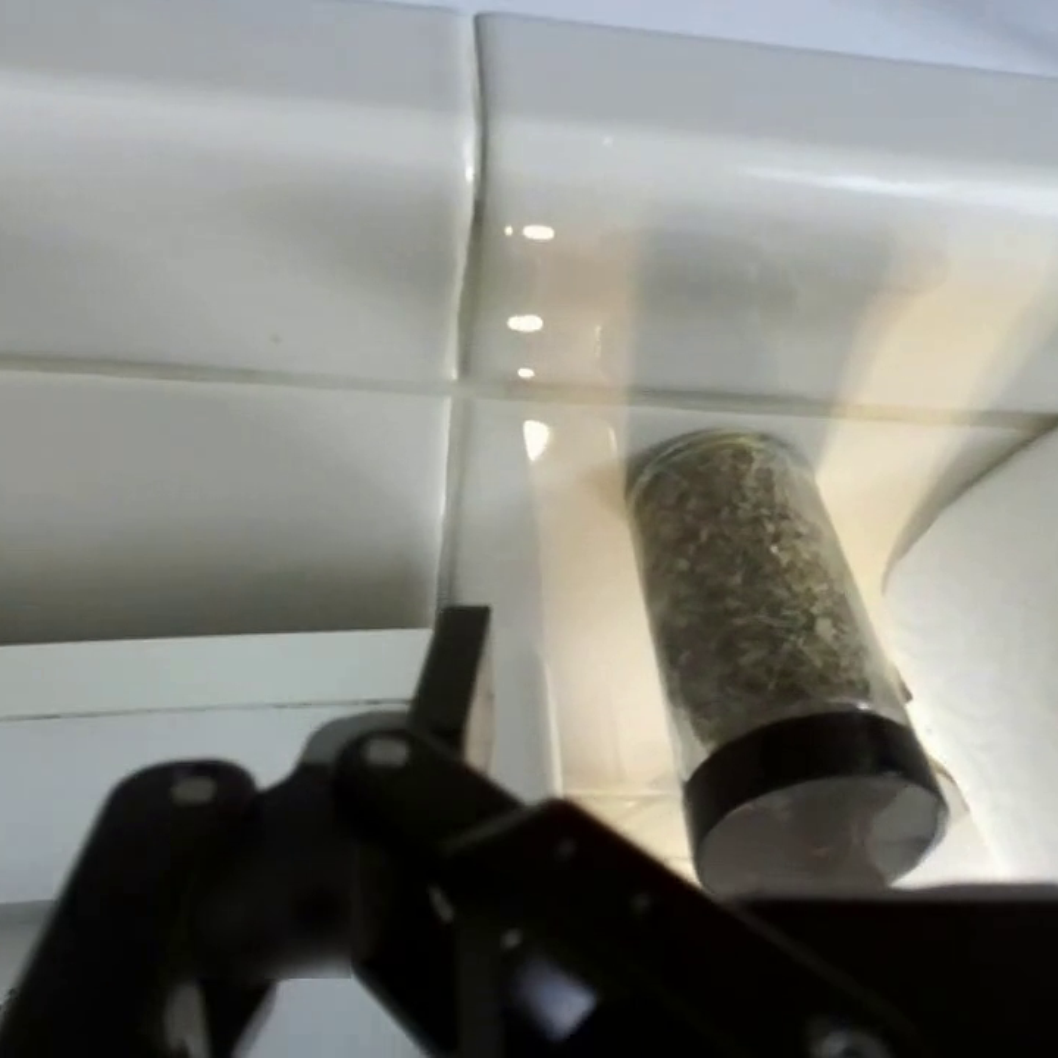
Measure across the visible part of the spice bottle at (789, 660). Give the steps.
True span ~ 4.1 cm
Opposite edges: (662, 685), (874, 645)
Span in the image = sqrt((874 - 662)**2 + (685 - 645)**2) = 216 px
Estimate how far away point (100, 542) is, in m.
0.242
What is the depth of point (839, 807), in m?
0.183
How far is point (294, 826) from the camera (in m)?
0.111
